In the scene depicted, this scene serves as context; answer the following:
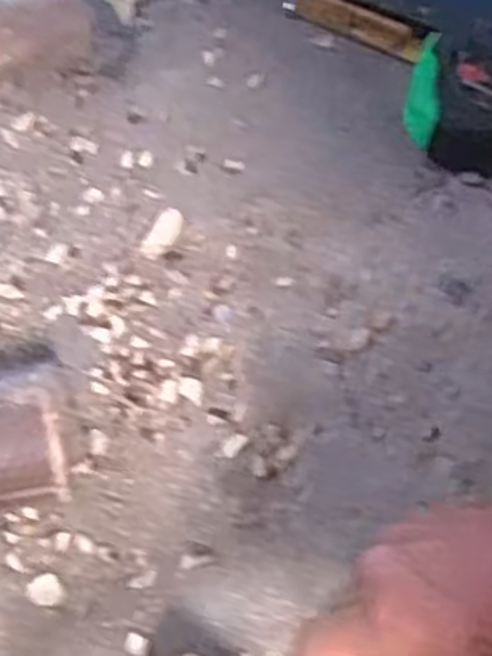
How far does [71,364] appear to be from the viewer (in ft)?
2.001

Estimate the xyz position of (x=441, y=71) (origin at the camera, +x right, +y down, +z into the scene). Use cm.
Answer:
(12.2, -16.3, 65.6)

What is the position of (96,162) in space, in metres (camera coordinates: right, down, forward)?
(-0.103, -0.113, 0.671)

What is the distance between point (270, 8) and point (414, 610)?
48.0 cm

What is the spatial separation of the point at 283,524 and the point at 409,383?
0.118m

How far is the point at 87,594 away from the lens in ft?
1.804

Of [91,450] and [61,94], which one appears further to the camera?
[61,94]

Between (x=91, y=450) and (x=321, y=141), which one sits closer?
(x=91, y=450)

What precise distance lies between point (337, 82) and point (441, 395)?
0.235 meters

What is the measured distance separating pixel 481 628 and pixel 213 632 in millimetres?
216

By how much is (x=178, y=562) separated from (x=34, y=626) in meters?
0.089

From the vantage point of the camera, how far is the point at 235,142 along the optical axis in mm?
678

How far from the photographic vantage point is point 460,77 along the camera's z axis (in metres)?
0.659

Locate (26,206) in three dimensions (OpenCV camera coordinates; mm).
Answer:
(-148, -82, 653)

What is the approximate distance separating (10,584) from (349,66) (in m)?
0.419

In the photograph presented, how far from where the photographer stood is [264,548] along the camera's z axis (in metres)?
0.570

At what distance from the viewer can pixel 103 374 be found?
0.606m

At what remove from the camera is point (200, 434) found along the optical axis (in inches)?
23.45

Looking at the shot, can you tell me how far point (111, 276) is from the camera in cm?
63.6

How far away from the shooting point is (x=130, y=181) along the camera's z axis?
667 mm
